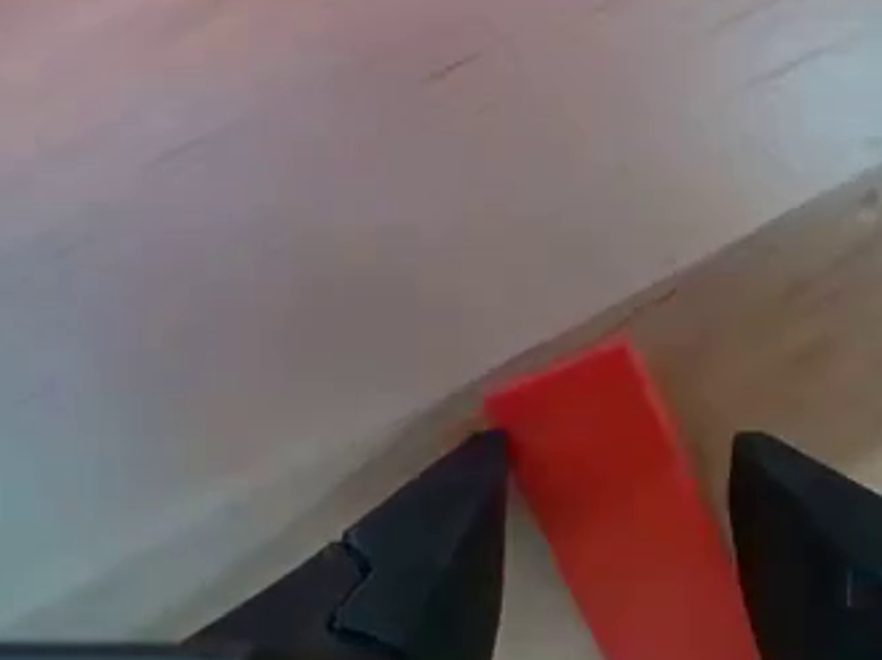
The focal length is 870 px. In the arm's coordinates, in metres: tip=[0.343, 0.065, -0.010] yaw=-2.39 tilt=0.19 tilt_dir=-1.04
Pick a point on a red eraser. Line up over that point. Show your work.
Red eraser: at (613, 522)
Where the gripper would land: (631, 471)
Error right in the image ≈ -0.003 m
Error up in the image ≈ -0.007 m
Image right, in the arm's axes = (cos(yaw), sin(yaw)) = (cos(-2.39), sin(-2.39)) = (-0.731, -0.683)
Image up, in the arm's axes = (-sin(yaw), cos(yaw)) = (0.683, -0.731)
Move = error right × image right + error up × image up = -0.003 × (-0.731, -0.683) + (-0.007) × (0.683, -0.731) = (-0.003, 0.007) m
Goal = tip + move = (0.343, 0.065) + (-0.003, 0.007) = (0.340, 0.072) m
Distance to move = √((-0.003)² + 0.007²) = 0.008 m
Lined up before moving (within 0.02 m)? 0.008 < 0.02, so yes
